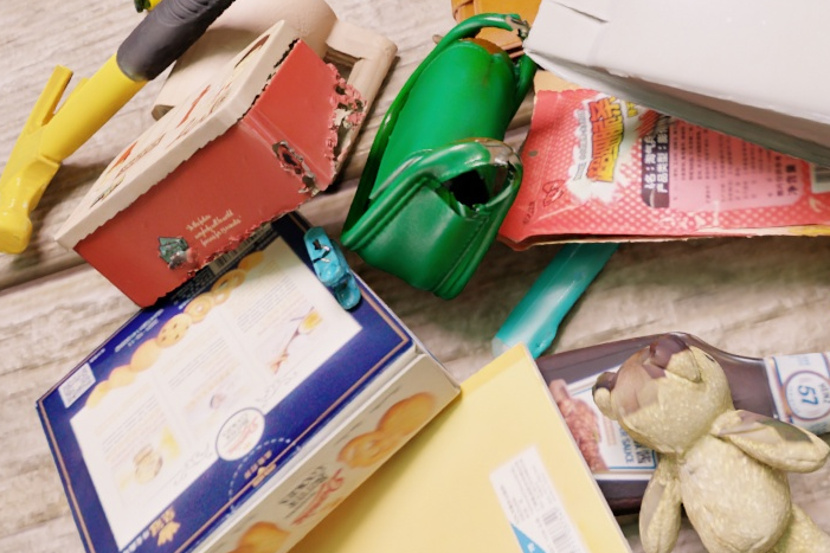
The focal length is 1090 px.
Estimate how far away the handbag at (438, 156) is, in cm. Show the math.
Edges: (517, 15), (392, 275)
Real size ≈ 15.0 cm
Size in the image = √((517 - 392)² + (275 - 15)²) = 288 px
Distance = focal length × real size / size in the image = 1090 × 15.0 / 288 = 56.8 cm
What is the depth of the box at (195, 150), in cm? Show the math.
Edges: (100, 273), (338, 73)
Real size ≈ 16.8 cm
Size in the image = √((338 - 100)² + (273 - 73)²) = 311 px
Distance = focal length × real size / size in the image = 1090 × 16.8 / 311 = 58.9 cm
